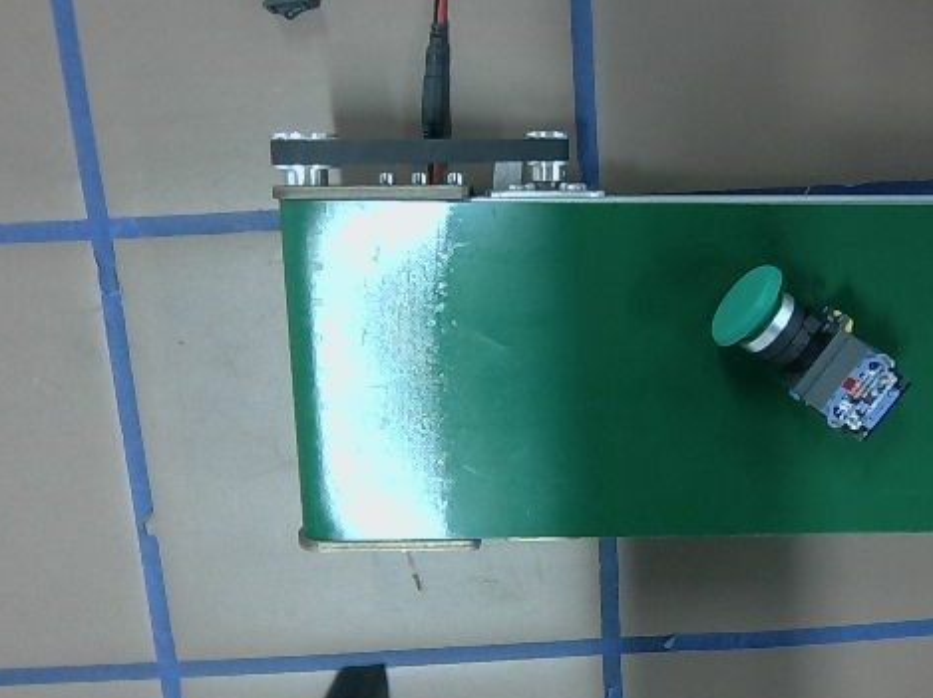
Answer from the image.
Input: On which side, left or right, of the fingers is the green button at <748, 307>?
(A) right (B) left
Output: (A) right
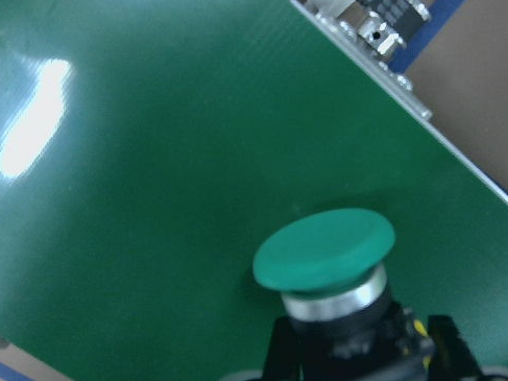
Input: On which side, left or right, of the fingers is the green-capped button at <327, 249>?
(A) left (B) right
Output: (A) left
